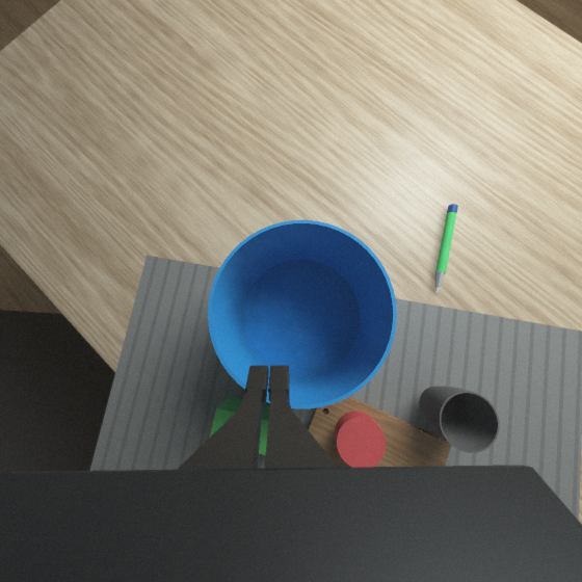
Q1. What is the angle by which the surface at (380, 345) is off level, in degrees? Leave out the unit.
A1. 90

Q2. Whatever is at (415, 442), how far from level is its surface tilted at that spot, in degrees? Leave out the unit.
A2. 0

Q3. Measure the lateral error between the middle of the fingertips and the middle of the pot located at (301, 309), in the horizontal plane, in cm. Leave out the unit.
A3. 4

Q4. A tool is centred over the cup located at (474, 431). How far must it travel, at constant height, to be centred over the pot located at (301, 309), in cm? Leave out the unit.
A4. 20

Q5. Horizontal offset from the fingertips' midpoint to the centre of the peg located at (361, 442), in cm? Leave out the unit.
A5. 13

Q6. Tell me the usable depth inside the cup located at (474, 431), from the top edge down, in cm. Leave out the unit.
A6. 6

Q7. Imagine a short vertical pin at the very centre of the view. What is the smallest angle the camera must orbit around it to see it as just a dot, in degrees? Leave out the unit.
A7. 8

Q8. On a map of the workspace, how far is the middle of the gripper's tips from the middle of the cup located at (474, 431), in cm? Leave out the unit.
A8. 20

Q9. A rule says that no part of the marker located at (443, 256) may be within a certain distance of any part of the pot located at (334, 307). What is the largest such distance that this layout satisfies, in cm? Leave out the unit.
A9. 10

